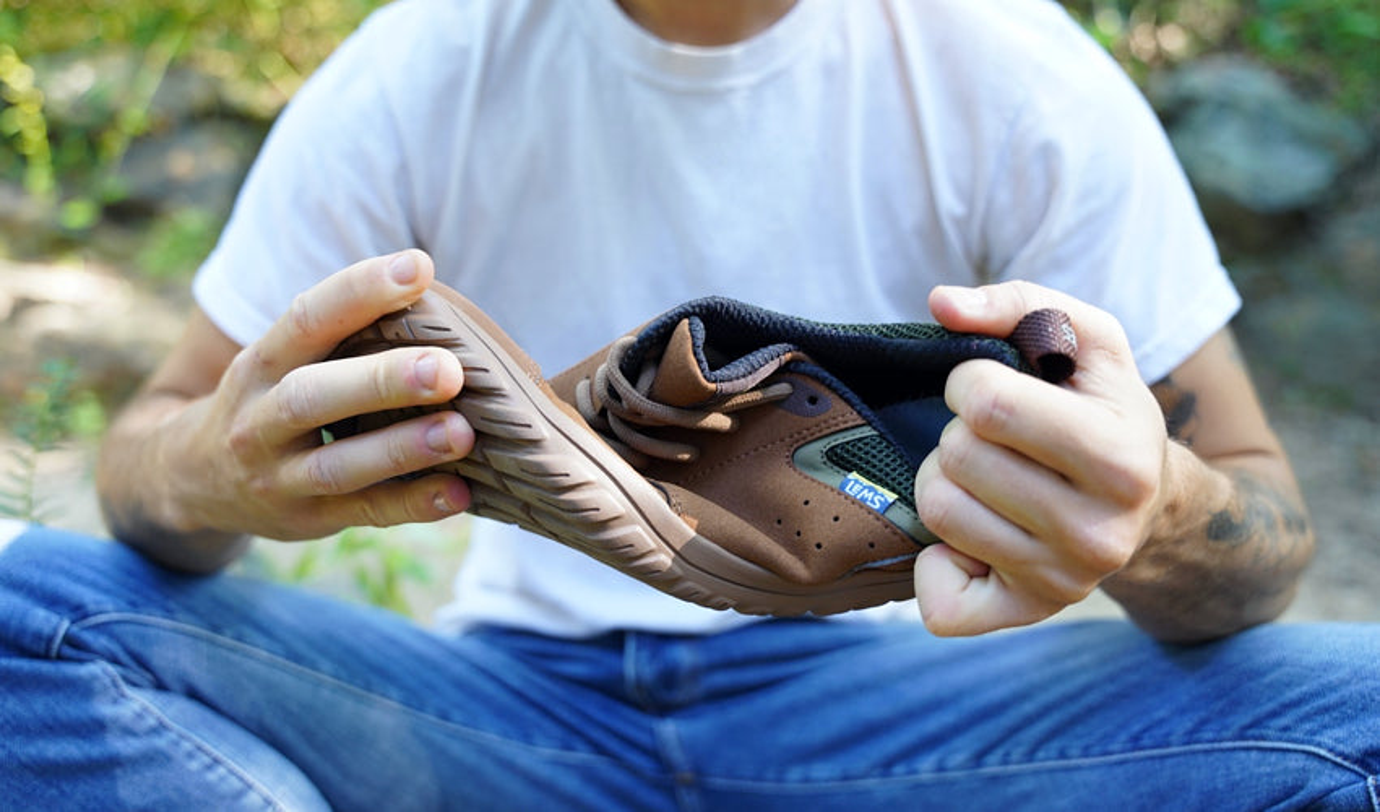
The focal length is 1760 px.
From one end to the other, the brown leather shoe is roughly 27.0 centimeters.
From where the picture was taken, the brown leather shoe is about 66.5 centimeters away.
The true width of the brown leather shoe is 11.0 centimeters.
